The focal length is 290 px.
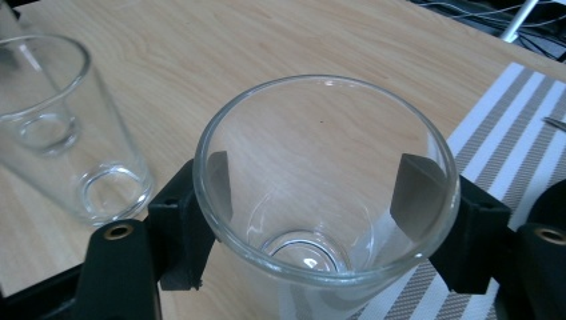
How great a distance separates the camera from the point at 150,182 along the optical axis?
8.36 inches

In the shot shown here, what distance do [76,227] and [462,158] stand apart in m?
0.31

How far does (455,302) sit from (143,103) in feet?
0.97

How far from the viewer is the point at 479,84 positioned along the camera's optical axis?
31.9 cm

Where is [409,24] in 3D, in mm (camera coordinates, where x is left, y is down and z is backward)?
(-173, -185, -394)

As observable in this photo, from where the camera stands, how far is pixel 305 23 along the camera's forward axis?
0.38 metres

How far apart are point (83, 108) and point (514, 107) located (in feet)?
1.22

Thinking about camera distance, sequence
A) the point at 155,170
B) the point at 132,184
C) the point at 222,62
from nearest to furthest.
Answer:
1. the point at 132,184
2. the point at 155,170
3. the point at 222,62

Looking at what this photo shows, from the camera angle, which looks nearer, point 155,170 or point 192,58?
point 155,170

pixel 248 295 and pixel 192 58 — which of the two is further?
pixel 192 58

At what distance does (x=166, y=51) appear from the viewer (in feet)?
1.08

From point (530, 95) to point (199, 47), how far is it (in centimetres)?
37.1

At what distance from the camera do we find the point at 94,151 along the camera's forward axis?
15.4cm

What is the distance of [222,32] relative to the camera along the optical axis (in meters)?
0.36

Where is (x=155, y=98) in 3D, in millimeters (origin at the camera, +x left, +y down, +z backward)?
(124, -60, -281)

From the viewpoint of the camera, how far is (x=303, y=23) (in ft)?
1.25

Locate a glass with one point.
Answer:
(321,194)

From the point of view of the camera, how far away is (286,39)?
1.168ft
